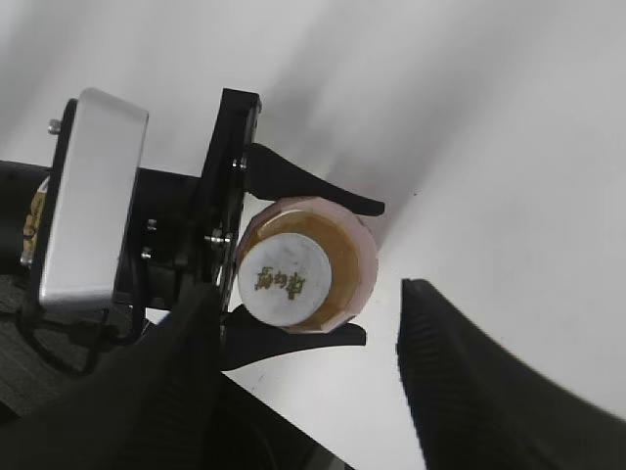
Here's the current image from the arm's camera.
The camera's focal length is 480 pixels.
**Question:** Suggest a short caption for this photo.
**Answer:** Gripper around a white-topped object

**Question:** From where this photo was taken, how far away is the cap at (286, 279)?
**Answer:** 16.0 cm

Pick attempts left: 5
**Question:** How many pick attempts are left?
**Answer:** There are 5 pick attempts left.

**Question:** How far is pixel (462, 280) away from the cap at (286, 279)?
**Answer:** 23.5 cm

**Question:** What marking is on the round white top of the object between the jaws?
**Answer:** Gold-coloured characters

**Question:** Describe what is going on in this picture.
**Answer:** A black robotic gripper is positioned over a pale surface, with its two jaws on either side of a rounded object. The object has a white round top with gold-coloured characters, an amber-brown body and a pale pink outer edge. Dark, blurry shapes show at the bottom of the view.

